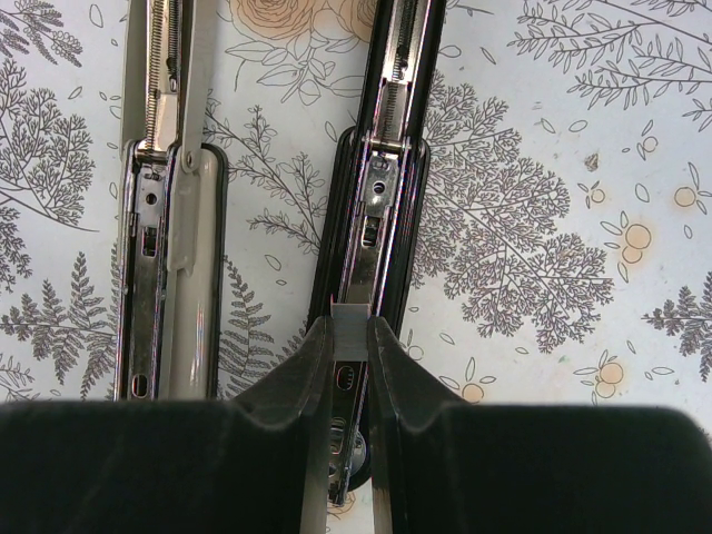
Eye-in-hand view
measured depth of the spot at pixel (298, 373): 9.4 cm
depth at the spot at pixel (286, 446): 4.7 cm
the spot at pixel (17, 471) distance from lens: 3.1 cm
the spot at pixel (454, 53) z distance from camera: 17.3 cm
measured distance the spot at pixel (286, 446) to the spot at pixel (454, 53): 17.1 cm
